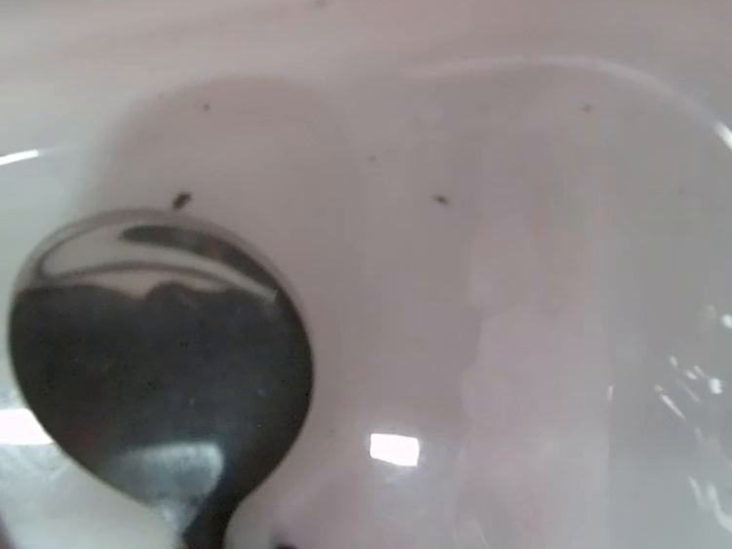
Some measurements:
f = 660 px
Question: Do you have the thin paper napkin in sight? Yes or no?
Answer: no

Question: Give the depth of the spoon at (162, 357) relative to the camera. If it isn't there, say "unknown".
Answer: 79 millimeters

